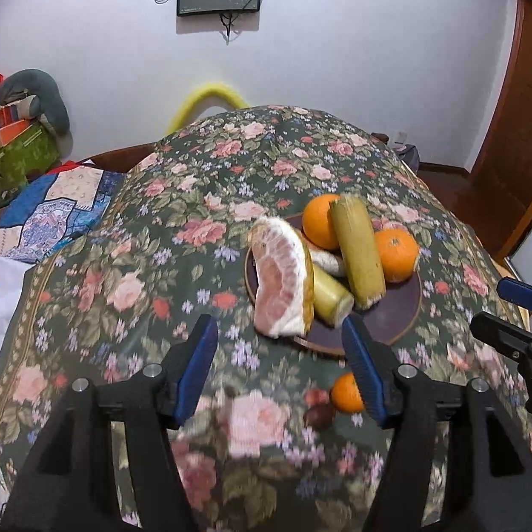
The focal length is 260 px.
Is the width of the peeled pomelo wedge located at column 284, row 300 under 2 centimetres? no
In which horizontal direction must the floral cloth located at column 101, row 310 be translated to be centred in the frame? right
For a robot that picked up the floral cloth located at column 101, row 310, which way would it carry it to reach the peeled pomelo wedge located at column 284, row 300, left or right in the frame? right
